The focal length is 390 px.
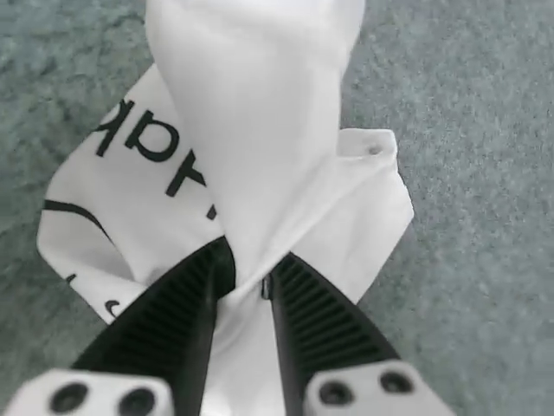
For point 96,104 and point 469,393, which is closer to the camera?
point 96,104

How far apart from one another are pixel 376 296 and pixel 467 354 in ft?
0.268

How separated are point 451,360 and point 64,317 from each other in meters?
0.243

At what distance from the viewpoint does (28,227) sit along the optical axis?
0.201 meters

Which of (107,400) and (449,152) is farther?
(449,152)

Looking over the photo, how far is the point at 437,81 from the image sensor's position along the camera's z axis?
0.294 m

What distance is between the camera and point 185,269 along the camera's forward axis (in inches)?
4.46

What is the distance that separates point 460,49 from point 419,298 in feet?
0.633

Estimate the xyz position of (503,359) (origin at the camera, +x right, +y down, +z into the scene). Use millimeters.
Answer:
(158, 109, 284)

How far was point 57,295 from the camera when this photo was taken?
20.2cm

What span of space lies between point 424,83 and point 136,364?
0.915 feet

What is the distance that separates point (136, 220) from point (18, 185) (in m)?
0.088

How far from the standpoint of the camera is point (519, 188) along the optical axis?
1.008 feet

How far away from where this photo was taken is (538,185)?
31.3 cm

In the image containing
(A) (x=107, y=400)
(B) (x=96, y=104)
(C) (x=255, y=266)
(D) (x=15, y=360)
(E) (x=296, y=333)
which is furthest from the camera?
(B) (x=96, y=104)

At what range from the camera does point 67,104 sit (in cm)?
21.4

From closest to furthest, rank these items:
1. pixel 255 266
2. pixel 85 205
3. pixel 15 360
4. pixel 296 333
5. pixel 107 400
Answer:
pixel 107 400
pixel 296 333
pixel 255 266
pixel 85 205
pixel 15 360

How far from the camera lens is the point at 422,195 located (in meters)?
0.279

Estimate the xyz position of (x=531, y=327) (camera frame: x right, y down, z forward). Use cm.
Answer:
(18.5, 9.0, 29.5)

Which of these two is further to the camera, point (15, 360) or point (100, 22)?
point (100, 22)

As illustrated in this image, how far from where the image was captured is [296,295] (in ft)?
0.363

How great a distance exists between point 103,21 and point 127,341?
20.8cm

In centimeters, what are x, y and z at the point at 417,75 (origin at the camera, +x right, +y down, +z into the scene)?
(9.8, -9.8, 28.9)
